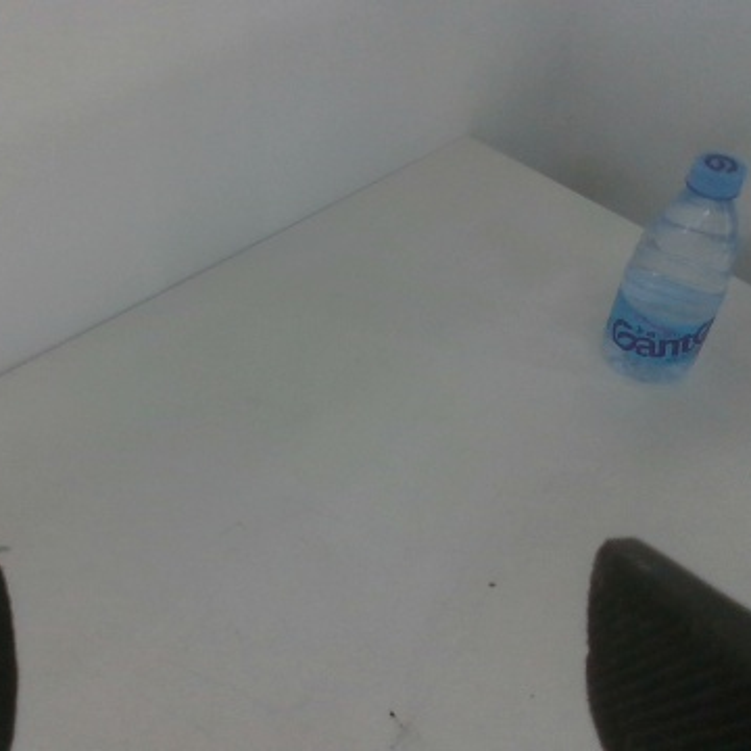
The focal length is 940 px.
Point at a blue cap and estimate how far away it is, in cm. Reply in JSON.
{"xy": [716, 176], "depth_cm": 55.4}
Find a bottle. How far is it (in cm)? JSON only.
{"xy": [679, 270], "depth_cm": 59.5}
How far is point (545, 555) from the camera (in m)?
0.575
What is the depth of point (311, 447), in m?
0.650
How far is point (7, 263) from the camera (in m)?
0.651
